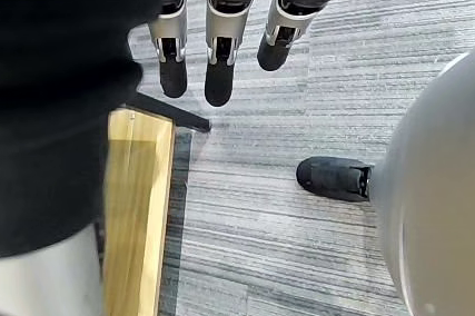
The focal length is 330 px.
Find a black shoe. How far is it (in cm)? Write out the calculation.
Location: (340, 179)
Opposite edges: (330, 197), (335, 157)
Size in the image = √((335 - 330)² + (197 - 157)²) = 40 px
Physical size ≈ 6.2 cm
Distance = focal length · physical size / size in the image = 330 · 6.2 / 40 = 51.1 cm
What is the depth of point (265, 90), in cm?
61.6
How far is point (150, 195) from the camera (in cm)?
57.5
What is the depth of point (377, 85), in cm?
52.9
